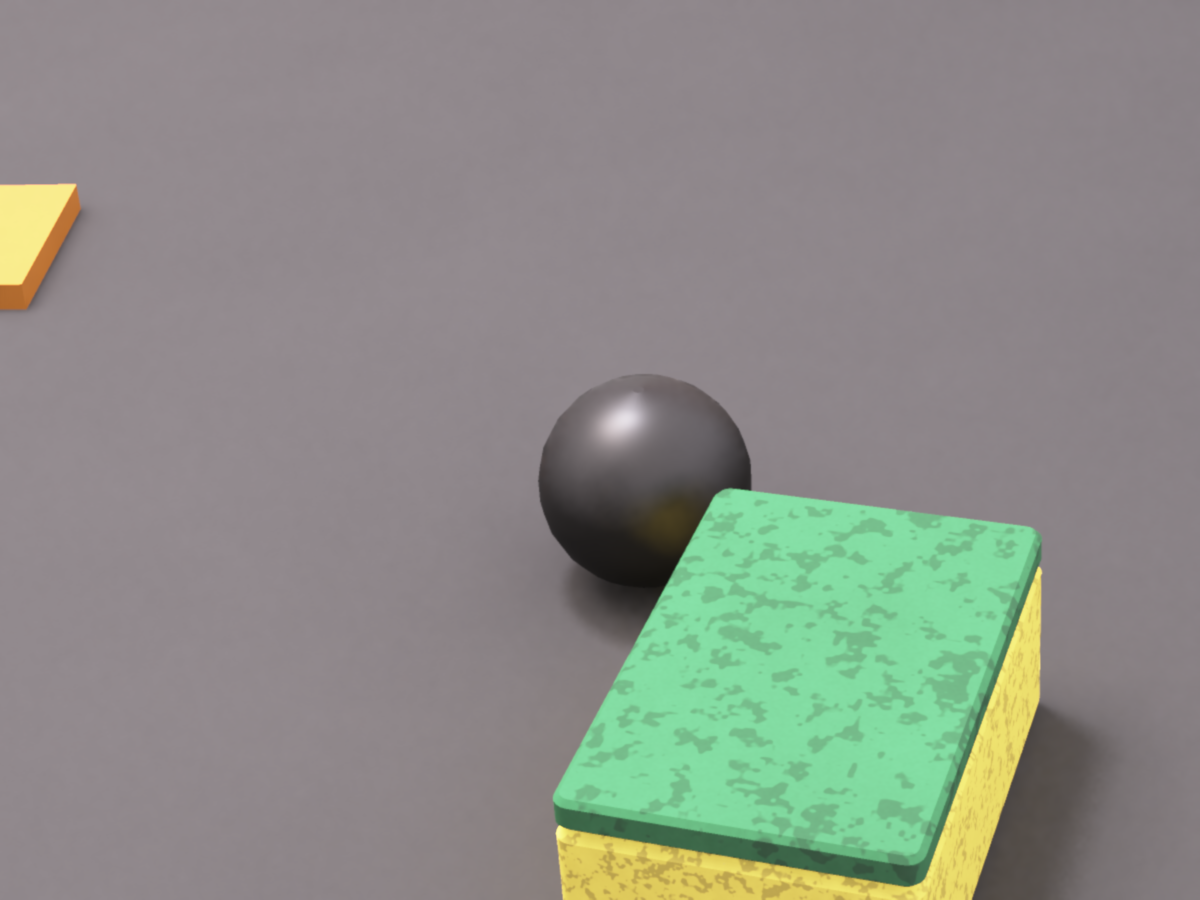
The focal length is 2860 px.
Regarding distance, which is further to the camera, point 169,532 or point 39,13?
point 39,13

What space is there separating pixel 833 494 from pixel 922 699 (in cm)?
12.0

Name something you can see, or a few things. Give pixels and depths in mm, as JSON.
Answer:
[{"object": "ball", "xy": [637, 475], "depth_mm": 513}]

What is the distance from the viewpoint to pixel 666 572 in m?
0.523

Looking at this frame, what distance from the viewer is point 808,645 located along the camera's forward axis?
458mm

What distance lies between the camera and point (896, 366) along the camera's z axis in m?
0.599

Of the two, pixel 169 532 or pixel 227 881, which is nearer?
pixel 227 881

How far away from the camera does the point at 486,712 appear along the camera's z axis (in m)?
0.510

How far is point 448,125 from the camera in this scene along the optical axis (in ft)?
2.333

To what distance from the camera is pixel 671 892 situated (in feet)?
1.416

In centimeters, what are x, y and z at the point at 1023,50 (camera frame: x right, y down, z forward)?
(10.7, -10.1, 72.4)

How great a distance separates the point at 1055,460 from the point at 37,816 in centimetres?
21.0

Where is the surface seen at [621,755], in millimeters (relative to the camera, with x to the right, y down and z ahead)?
(3, 47, 438)

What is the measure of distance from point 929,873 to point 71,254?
1.048 feet

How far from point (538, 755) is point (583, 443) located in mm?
58

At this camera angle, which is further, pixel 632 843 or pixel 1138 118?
pixel 1138 118

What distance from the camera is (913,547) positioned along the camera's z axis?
479mm

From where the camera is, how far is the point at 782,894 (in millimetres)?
424
